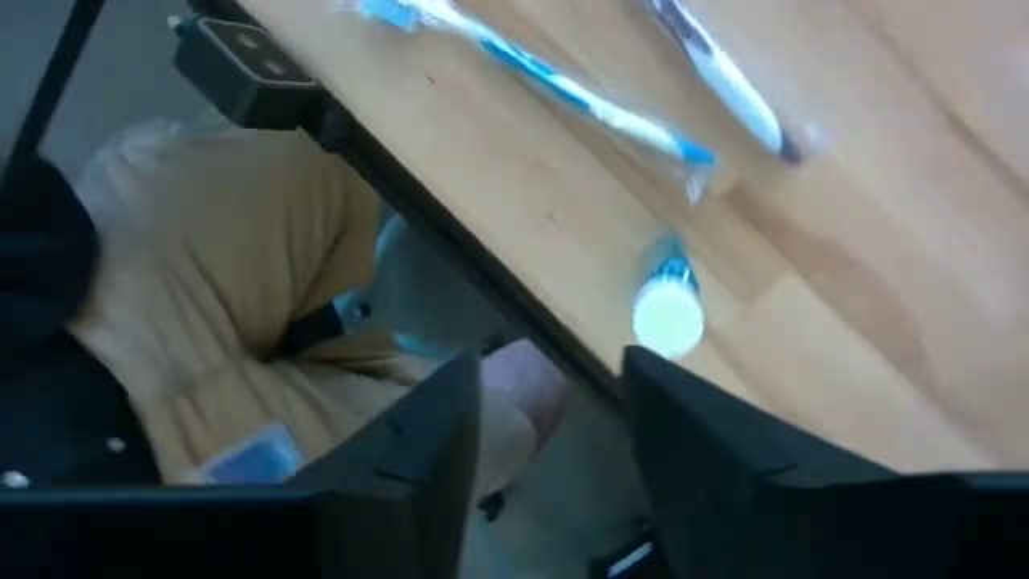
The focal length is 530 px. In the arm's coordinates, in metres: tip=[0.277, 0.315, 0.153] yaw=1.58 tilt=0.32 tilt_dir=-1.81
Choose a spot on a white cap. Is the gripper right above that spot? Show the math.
White cap: at (668, 306)
Going straight down, the gripper lands at: (635, 234)
Offset right in the image ≈ 0.019 m
Offset up in the image ≈ -0.011 m
Image right, in the arm's axes = (cos(yaw), sin(yaw)) = (cos(1.58), sin(1.58)) = (-0.009, 1.000)
Image up, in the arm's axes = (-sin(yaw), cos(yaw)) = (-1.000, -0.009)
Move = offset right × image right + offset up × image up = 0.019 × (-0.009, 1.000) + (-0.011) × (-1.000, -0.009) = (0.011, 0.019) m
New position = tip + move = (0.277, 0.315) + (0.011, 0.019) = (0.288, 0.334) m
Length of the move = √(0.011² + 0.019²) = 0.022 m
Lined up (within 0.02 m)? 0.022 ≥ 0.02, so no
